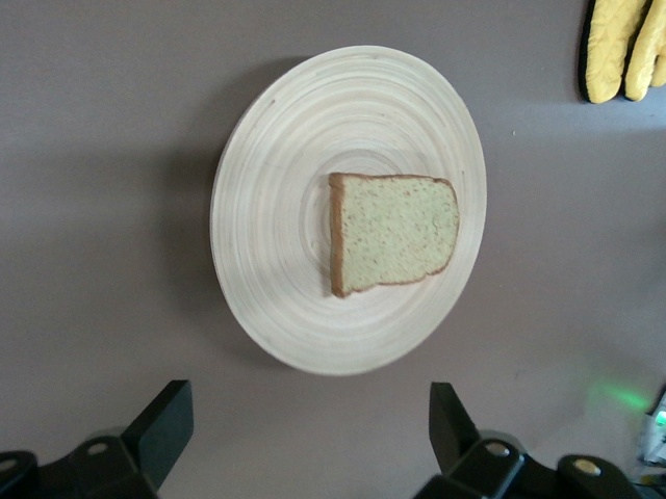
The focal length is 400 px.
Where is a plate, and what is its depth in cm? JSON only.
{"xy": [271, 239], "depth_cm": 34.9}
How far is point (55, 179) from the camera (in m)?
0.273
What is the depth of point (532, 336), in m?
0.635
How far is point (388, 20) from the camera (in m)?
0.386
